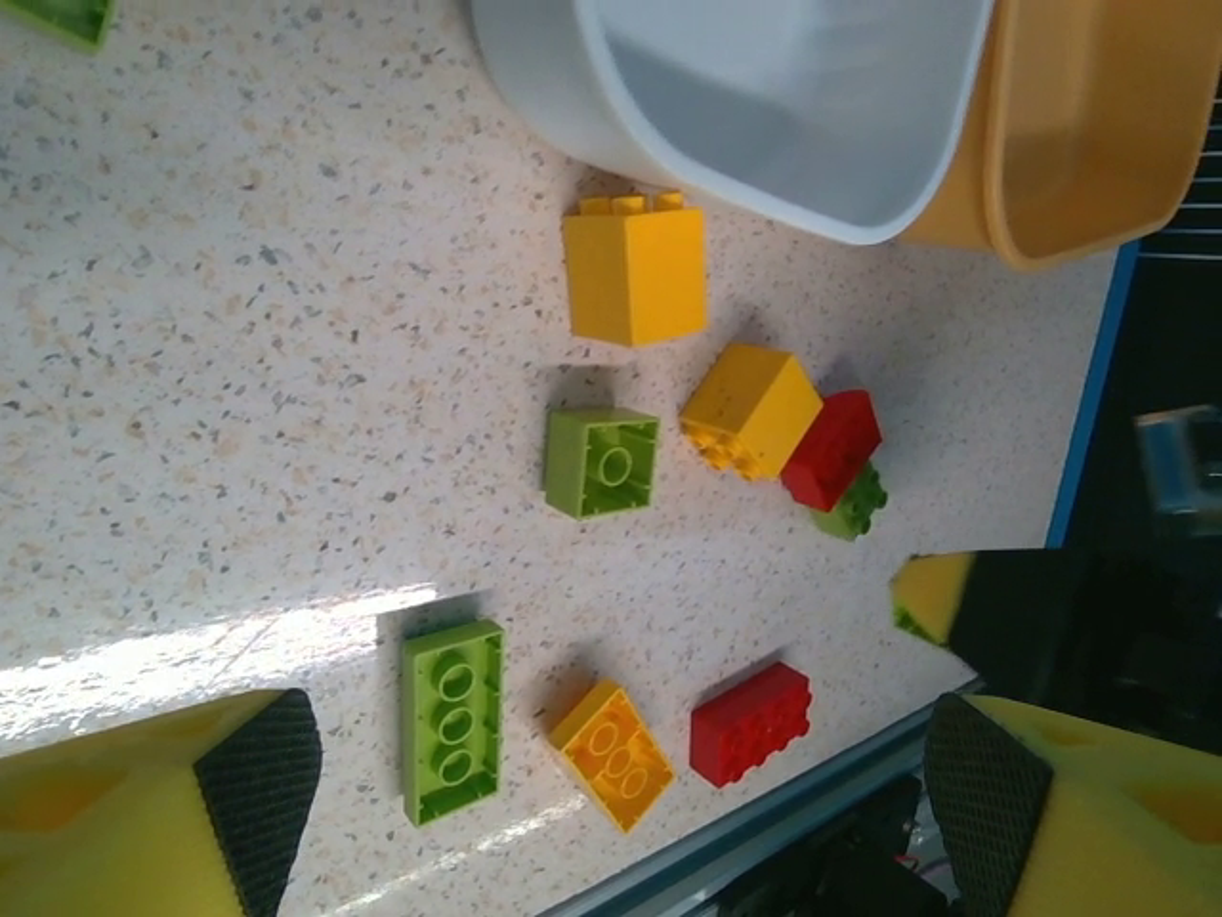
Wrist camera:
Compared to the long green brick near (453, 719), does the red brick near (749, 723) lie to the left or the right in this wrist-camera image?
right
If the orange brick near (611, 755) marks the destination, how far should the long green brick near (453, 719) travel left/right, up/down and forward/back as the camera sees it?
5.3 cm to the right, 2.6 cm down and 3.5 cm forward
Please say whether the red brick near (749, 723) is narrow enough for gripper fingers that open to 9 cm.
yes
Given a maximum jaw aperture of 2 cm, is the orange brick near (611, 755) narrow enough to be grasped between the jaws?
no
